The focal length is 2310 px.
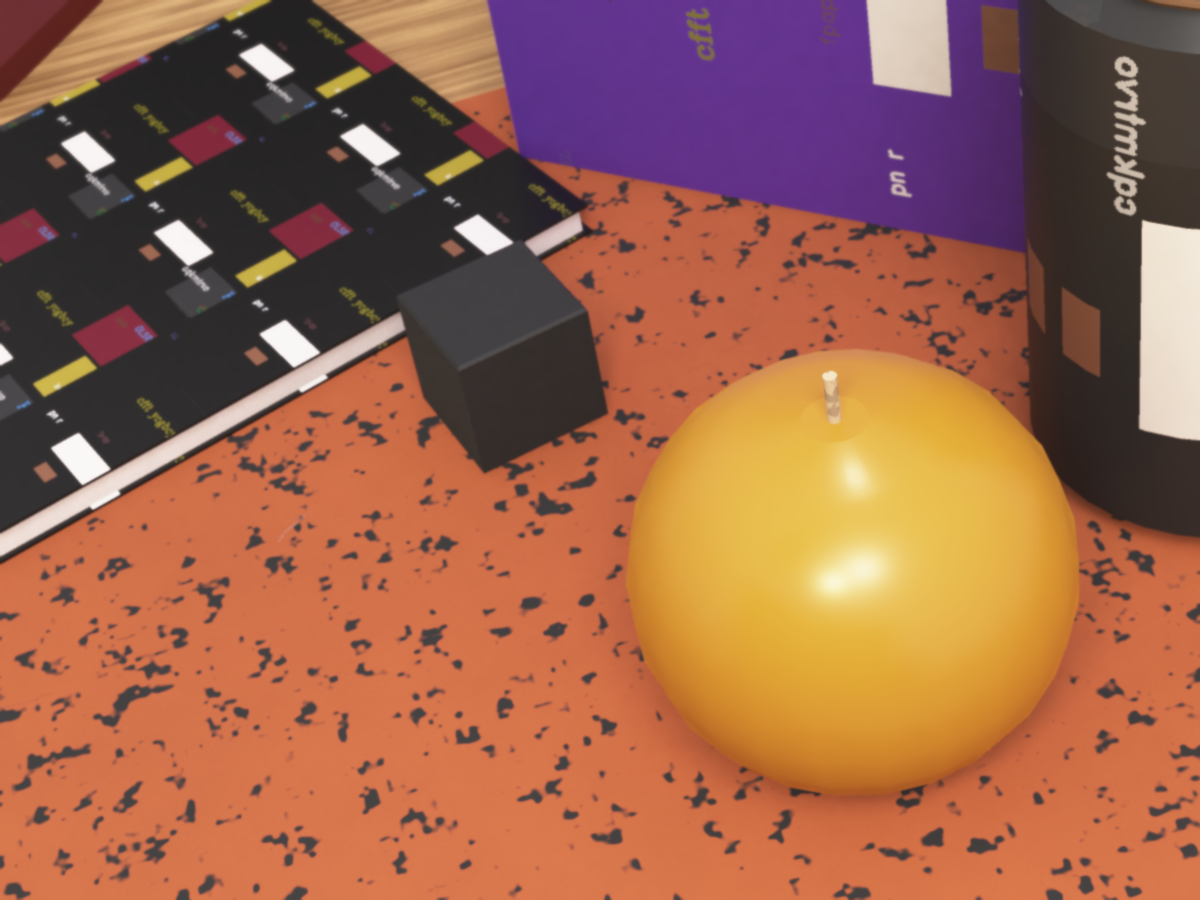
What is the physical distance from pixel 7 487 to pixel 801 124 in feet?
0.677

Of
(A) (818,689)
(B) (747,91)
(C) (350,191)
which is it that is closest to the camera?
(A) (818,689)

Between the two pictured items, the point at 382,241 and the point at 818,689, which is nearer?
the point at 818,689

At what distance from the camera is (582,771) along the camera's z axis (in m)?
0.457

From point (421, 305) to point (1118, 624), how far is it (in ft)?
0.555

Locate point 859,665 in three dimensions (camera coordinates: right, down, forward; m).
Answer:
(0.044, 0.037, 0.393)

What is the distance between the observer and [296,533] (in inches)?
20.45

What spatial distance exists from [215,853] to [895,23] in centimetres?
23.7

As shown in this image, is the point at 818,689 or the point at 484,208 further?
the point at 484,208

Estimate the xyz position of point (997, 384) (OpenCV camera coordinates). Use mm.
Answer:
(90, -15, 521)

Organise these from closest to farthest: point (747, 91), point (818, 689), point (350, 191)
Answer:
point (818, 689) → point (747, 91) → point (350, 191)

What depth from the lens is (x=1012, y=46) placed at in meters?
0.513

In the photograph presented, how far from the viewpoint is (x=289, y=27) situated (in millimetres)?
660

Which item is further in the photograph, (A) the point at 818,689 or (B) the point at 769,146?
(B) the point at 769,146

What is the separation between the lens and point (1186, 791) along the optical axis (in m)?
0.432

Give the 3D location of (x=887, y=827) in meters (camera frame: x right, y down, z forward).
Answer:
(0.054, 0.071, 0.436)

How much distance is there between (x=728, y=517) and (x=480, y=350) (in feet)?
0.391

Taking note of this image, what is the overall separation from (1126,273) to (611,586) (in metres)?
0.130

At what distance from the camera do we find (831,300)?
0.551 m

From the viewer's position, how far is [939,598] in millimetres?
392

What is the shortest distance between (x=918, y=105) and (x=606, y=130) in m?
0.090

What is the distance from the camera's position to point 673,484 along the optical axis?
16.34 inches

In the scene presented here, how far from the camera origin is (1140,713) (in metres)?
0.447
